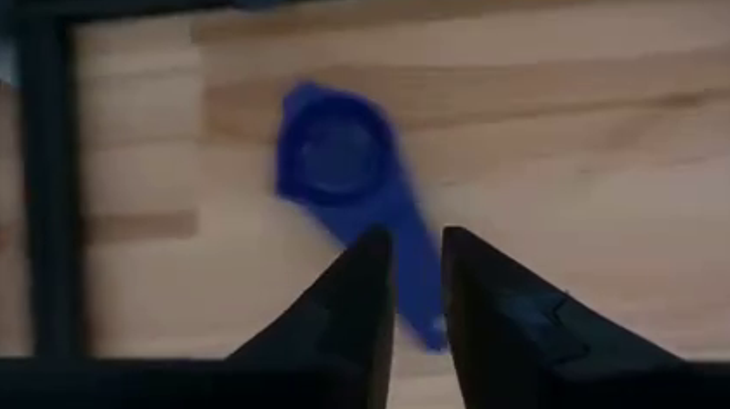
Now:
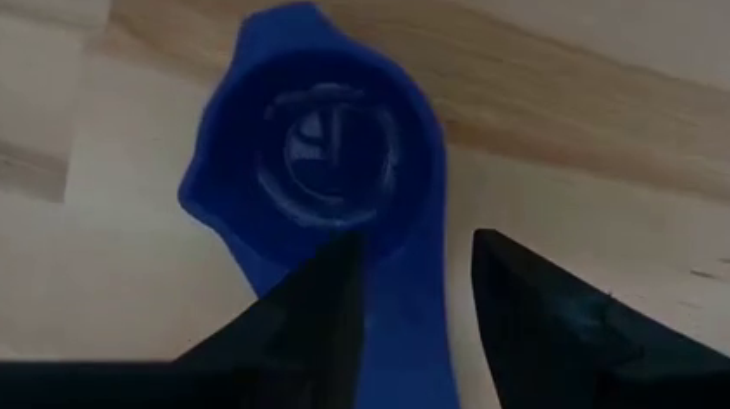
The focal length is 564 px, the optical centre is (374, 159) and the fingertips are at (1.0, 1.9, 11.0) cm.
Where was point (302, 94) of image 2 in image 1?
[320, 129]
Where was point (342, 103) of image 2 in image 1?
[339, 127]
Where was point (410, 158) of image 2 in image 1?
[381, 143]
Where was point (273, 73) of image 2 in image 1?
[303, 119]
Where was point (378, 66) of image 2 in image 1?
[357, 101]
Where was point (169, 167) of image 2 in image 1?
[256, 191]
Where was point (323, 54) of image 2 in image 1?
[326, 103]
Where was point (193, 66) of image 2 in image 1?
[258, 138]
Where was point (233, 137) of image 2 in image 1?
[292, 157]
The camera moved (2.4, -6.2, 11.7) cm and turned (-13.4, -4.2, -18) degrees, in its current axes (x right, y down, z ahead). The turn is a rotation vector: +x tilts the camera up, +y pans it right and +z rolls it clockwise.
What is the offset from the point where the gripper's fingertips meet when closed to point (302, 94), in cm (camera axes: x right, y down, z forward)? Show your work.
Same point in image 1: (320, 129)
Lens distortion: small
Without the rotation = (320, 129) rotated by (13.4, 4.2, 18) degrees = (393, -15)
Shift in y = -15 - 94 = -109 px
Pixels from centre = -15 - 159 = -174 px
Depth = (focal length * move down - pixels from centre * move ahead) / shift = (564 * (-6.2) - (-174) * 11.7) / (-109) = (-3496.8 - (-2035.8)) / (-109) = -1461 / (-109) = 13.4 cm
Right of the camera = (x - centre x) * depth / focal length = (302 - 374) * 13.4 / 564 = -1.7 cm
Down from the camera = (y - centre y) * depth / focal length = (94 - 159) * 13.4 / 564 = -1.5 cm
Offset = (right, down, depth) - fingertips = (-1.7, -1.5, 13.4) - (1.0, 1.9, 11.0) = (-2.7, -3.4, 2.4) cm
Between the fingers? no
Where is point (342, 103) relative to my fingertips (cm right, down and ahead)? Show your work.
Same point in image 1: (339, 127)
Lens distortion: small
Without the rotation = (339, 127) rotated by (13.4, 4.2, 18) degrees = (413, -11)
Shift in y = -11 - 103 = -114 px
Pixels from centre = -11 - 159 = -170 px
Depth = (focal length * move down - pixels from centre * move ahead) / shift = (564 * (-6.2) - (-170) * 11.7) / (-114) = (-3496.8 - (-1989)) / (-114) = -1507.8 / (-114) = 13.2 cm
Right of the camera = (x - centre x) * depth / focal length = (342 - 374) * 13.2 / 564 = -0.7 cm
Down from the camera = (y - centre y) * depth / focal length = (103 - 159) * 13.2 / 564 = -1.3 cm
Offset = (right, down, depth) - fingertips = (-0.7, -1.3, 13.2) - (1.0, 1.9, 11.0) = (-1.7, -3.2, 2.2) cm
Between the fingers? no
